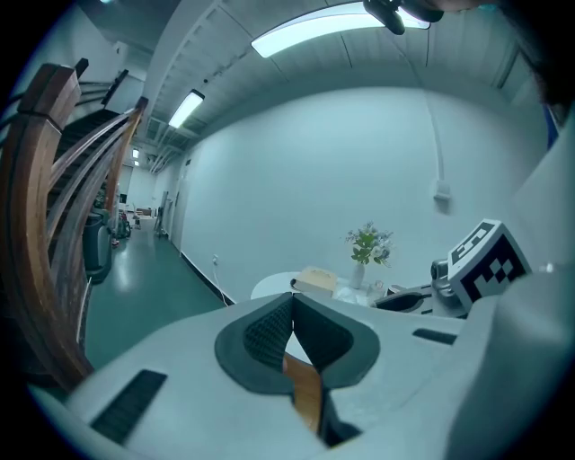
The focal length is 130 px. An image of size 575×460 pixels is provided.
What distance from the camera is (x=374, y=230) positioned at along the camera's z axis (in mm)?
457

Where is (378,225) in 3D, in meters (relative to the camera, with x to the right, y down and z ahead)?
(0.474, -0.010, 0.649)

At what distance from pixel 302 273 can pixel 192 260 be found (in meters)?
1.89

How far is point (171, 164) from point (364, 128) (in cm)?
503.5

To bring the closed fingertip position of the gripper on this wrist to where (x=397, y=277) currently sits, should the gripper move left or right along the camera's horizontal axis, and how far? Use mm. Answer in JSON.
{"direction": "right", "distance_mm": 554}

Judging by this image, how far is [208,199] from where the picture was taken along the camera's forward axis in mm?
1540

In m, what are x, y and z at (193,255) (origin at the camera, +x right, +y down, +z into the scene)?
(-1.379, 0.399, 1.691)

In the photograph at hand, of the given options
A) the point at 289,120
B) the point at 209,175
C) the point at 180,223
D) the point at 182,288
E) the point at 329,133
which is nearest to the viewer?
the point at 329,133

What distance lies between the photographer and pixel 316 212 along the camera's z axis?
2.724ft

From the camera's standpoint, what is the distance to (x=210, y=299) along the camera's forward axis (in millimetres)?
1233

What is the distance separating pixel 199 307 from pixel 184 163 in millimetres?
2931

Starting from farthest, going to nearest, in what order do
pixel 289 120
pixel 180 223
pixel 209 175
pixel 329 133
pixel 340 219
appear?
pixel 180 223, pixel 209 175, pixel 289 120, pixel 329 133, pixel 340 219

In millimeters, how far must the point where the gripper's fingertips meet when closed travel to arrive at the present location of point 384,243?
549

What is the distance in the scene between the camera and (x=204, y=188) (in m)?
1.65

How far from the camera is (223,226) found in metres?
1.32

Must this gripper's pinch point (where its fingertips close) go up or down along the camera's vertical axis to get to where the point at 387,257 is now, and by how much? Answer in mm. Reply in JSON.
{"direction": "down", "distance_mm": 55}

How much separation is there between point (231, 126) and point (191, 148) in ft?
5.03

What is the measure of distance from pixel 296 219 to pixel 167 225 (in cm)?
344.0

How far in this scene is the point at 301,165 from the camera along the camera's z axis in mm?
911

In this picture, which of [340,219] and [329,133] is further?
[329,133]

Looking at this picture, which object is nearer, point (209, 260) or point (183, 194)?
point (209, 260)

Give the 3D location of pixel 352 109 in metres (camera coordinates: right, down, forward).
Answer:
(0.454, -0.860, 0.740)

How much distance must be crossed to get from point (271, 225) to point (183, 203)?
214.1 cm

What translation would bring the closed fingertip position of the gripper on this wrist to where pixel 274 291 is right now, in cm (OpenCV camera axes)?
(-6.1, 16.9, 33.5)

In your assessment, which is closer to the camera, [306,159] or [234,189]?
[306,159]

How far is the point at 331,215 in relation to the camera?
2.571 feet

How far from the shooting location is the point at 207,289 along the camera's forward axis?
1382mm
